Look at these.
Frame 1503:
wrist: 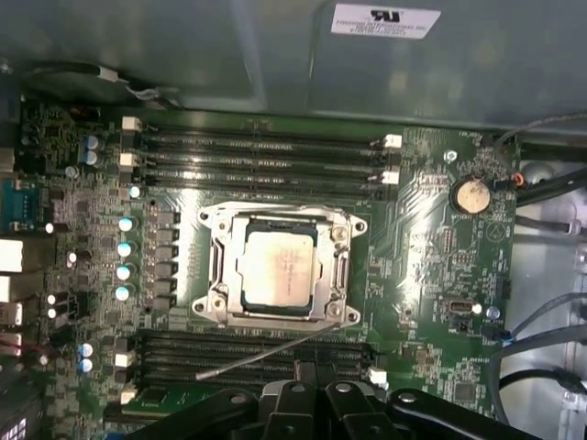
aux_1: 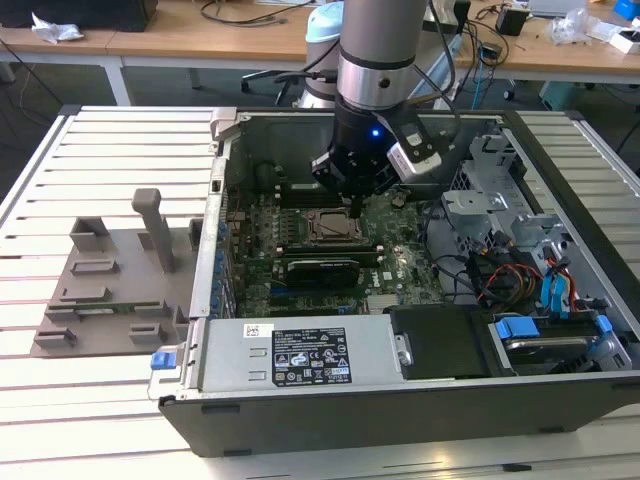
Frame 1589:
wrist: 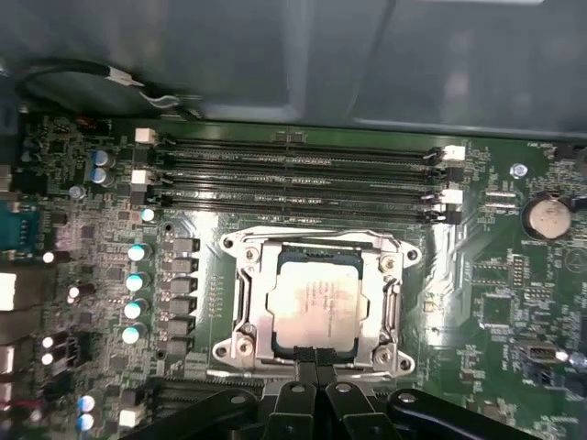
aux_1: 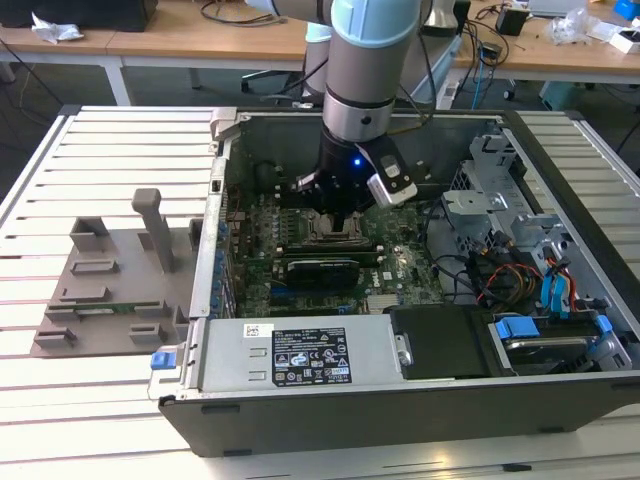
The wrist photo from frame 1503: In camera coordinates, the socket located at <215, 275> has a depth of 22 centimetres.
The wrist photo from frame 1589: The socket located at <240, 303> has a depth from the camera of 18 centimetres.
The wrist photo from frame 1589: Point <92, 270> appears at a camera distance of 19 centimetres.
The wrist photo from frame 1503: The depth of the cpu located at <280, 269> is 22 centimetres.
